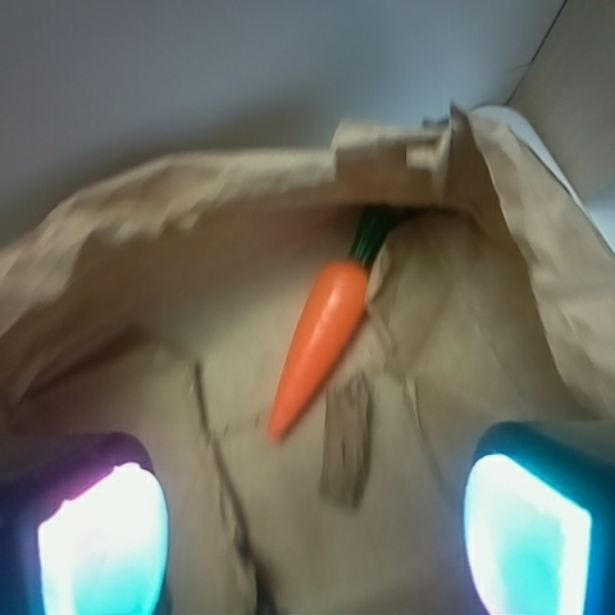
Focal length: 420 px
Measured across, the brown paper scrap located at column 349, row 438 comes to 2.3 centimetres.
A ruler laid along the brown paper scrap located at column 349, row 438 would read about 6.3 centimetres.
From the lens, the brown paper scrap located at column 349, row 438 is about 20.7 centimetres away.
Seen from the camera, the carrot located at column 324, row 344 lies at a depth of 21.0 centimetres.
